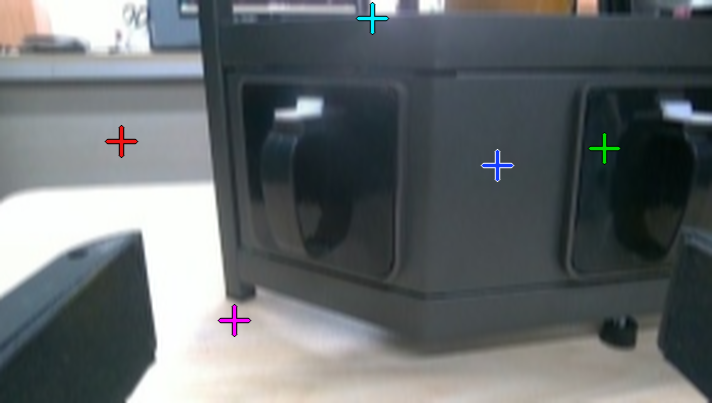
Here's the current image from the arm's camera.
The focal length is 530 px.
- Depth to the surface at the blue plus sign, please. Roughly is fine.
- 203 millimetres
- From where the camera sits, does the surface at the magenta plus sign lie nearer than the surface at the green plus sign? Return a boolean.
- false
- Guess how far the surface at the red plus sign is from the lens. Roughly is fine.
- 1506 millimetres
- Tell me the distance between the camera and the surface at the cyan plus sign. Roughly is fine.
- 199 millimetres
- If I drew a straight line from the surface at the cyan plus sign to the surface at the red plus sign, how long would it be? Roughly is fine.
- 1472 millimetres
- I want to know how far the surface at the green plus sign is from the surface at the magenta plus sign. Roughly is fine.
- 183 millimetres
